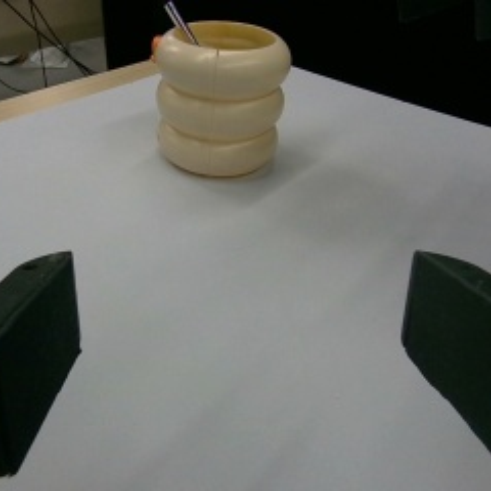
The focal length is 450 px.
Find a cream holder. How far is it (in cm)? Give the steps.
Pixel: (219, 97)
Opposite edges: (156, 98), (283, 98)
Size in the image = 283 − 156 = 127 px
Actual size ≈ 9.7 cm
Distance from the camera = focal length × actual size / size in the image = 450 × 9.7 / 127 = 34.4 cm
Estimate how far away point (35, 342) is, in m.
0.075
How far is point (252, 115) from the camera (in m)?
0.328
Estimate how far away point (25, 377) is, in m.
0.072
